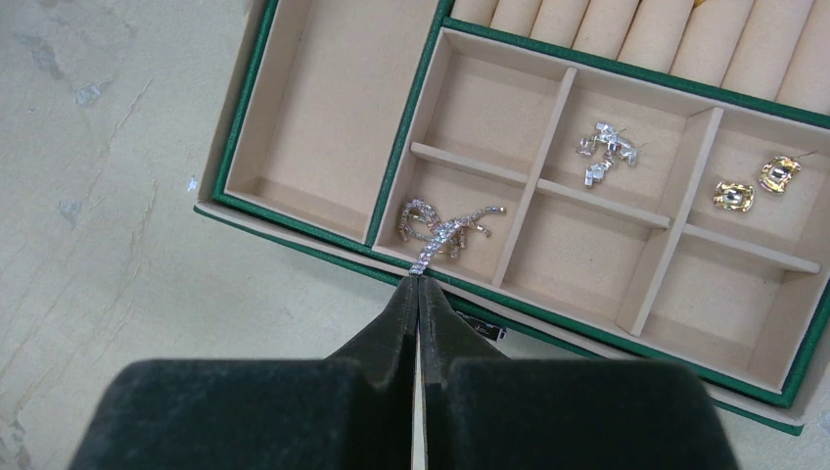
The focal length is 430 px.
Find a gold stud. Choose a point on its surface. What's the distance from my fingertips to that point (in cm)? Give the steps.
Where the fingertips would meet: at (418, 285), depth ≈ 15.0 cm
Gold stud: at (733, 195), depth ≈ 14.6 cm
Ahead = object depth - fingertip depth = 14.6 - 15.0 = -0.4 cm
Right of the fingertips ≈ 10.9 cm
Down from the fingertips ≈ -3.1 cm
Total distance = √(ahead² + right² + down²) = √((-0.4)² + 10.9² + (-3.1)²) = 11.3 cm
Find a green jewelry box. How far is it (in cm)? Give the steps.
Location: (638, 271)
Edge pixels: (498, 323), (581, 53)
Size in the image = √((581 - 498)² + (323 - 53)²) = 282 px
Real size ≈ 9.5 cm
Depth = focal length · real size / size in the image = 430 · 9.5 / 282 = 14.5 cm
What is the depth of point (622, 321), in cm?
15.2
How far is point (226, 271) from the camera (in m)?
0.23
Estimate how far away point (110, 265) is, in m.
0.25
